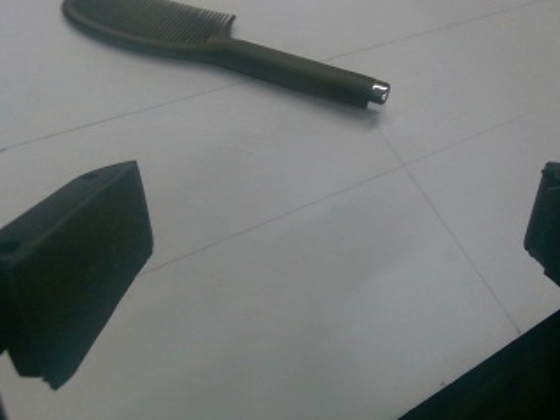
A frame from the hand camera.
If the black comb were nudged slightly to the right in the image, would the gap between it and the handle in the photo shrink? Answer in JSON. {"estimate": "yes"}
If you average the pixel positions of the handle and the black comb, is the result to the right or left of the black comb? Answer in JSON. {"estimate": "right"}
